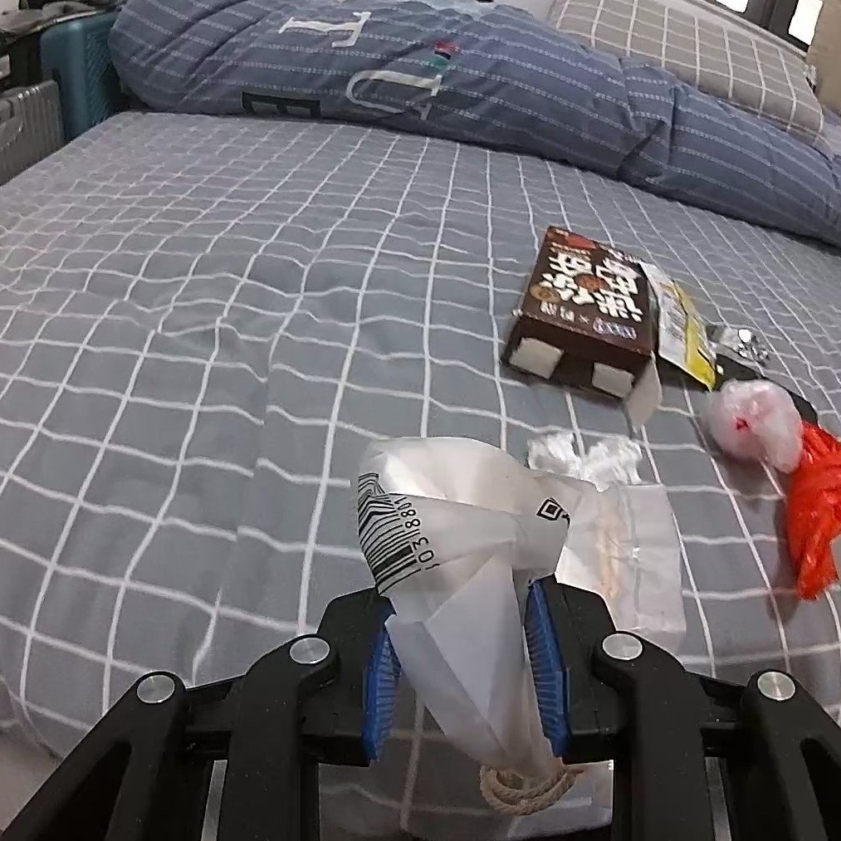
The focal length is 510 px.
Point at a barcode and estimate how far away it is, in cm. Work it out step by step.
Pixel: (395, 546)
Edges: (359, 540), (419, 515)
Span in pixels = √((419 - 359)² + (540 - 515)²) = 65 px
Physical span ≈ 1.4 cm
Distance from the camera = focal length × physical span / span in pixels = 510 × 1.4 / 65 = 11.0 cm
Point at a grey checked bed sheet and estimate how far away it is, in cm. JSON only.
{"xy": [82, 448], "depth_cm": 22.5}
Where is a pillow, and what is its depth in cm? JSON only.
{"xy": [718, 55], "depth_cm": 75.7}
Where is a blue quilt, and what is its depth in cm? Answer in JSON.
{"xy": [239, 29], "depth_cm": 64.3}
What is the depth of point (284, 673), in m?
0.07
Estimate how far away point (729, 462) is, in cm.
31.8
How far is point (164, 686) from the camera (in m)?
0.06
